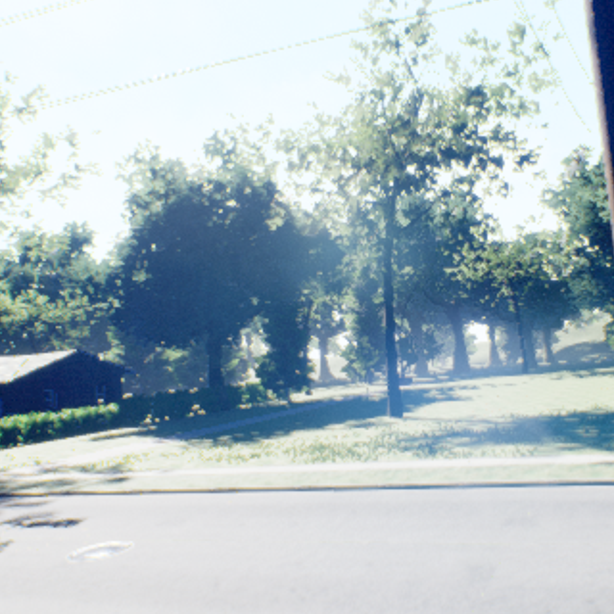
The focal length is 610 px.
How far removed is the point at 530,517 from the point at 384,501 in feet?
12.5

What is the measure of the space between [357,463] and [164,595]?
10.3m

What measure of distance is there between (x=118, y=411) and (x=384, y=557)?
45.1 meters

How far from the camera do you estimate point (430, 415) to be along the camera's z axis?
33.4 metres

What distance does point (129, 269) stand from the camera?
56098 mm

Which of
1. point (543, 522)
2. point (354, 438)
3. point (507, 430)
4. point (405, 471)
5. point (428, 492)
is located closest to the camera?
point (543, 522)

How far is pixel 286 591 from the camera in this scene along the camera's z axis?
909 cm

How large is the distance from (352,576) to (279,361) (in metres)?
55.2

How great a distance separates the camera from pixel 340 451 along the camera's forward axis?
22.9 meters

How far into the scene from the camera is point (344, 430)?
30.5m

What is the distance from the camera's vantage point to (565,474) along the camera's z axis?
1386 centimetres

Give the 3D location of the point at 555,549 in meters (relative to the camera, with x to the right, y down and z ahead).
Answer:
(3.92, 3.83, 9.11)

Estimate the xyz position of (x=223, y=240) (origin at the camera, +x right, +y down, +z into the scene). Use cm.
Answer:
(-696, -582, 5682)

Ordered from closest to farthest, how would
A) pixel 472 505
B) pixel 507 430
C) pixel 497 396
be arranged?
1. pixel 472 505
2. pixel 507 430
3. pixel 497 396

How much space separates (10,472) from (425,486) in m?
20.7

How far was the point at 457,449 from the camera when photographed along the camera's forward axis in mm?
20220

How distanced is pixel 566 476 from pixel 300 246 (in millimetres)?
47215

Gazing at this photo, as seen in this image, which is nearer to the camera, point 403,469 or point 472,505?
point 472,505

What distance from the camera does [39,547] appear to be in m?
14.0

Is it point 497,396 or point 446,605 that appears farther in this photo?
point 497,396

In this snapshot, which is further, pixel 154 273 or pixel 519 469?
pixel 154 273

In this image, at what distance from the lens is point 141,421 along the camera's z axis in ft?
179

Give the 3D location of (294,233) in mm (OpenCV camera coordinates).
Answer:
(-754, -7212, 61815)
